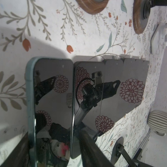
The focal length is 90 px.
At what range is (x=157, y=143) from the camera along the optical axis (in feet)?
2.471

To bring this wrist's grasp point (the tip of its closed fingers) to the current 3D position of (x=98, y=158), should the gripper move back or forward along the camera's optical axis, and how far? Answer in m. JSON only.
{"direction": "back", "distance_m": 0.027}

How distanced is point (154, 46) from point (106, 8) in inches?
12.70

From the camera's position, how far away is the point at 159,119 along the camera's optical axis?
0.586m

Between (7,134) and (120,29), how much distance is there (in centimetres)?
25.6

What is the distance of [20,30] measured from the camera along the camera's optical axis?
74 mm

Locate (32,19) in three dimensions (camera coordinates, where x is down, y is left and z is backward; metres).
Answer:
(-0.058, 0.049, -0.080)

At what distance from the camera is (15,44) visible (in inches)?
2.81

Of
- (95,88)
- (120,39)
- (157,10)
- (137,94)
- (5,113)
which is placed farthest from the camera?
(157,10)

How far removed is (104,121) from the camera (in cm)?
21.1

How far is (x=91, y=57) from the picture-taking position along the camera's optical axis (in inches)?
6.34

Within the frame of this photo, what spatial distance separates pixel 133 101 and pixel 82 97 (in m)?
0.262

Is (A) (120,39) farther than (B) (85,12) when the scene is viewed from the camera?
Yes

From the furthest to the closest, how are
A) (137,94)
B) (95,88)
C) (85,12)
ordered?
1. (137,94)
2. (95,88)
3. (85,12)

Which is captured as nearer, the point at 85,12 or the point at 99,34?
the point at 85,12

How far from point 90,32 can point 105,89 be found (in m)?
0.097

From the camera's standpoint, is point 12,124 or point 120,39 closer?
point 12,124

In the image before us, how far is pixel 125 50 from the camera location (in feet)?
0.852

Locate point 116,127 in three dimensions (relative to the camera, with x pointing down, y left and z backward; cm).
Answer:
(11.6, -8.6, -29.7)

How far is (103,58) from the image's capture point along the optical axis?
0.618 feet

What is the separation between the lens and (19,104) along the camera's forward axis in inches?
3.20

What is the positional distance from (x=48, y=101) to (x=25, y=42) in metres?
0.059

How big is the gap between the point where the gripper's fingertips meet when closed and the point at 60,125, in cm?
1.6

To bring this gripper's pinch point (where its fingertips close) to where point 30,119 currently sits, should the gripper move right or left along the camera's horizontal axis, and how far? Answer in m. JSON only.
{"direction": "left", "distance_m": 0.021}

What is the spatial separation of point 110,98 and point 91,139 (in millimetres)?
142

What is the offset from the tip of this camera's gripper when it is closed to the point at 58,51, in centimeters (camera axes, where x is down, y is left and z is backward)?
(-8.7, 0.4, -1.8)

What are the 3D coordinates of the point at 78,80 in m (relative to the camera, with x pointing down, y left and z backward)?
(-0.004, 0.008, -0.128)
